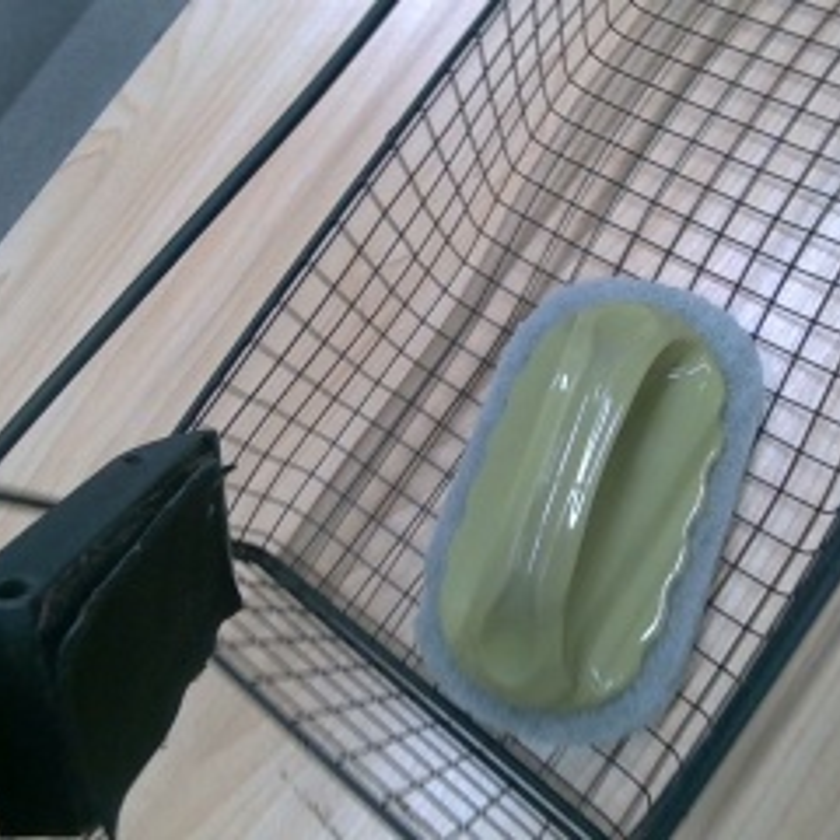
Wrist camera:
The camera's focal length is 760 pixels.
| the sponge @ (x=572, y=558) width (real) | 7.7 centimeters. |
| the sponge @ (x=572, y=558) end-to-end length | 13.3 centimeters. |
| the sponge @ (x=572, y=558) depth value | 18.7 centimeters. |
| the basket @ (x=820, y=162) camera range | 24.6 centimeters. |
